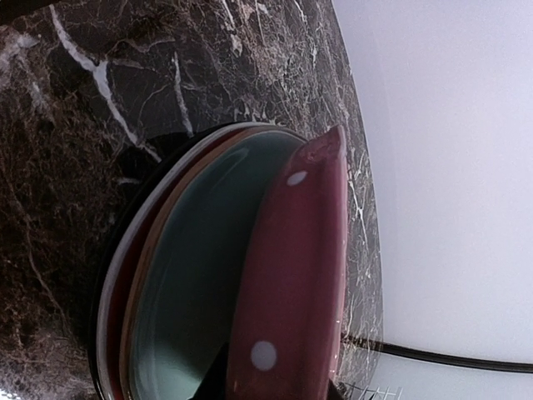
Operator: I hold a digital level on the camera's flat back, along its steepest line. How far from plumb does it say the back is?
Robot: About 35°.
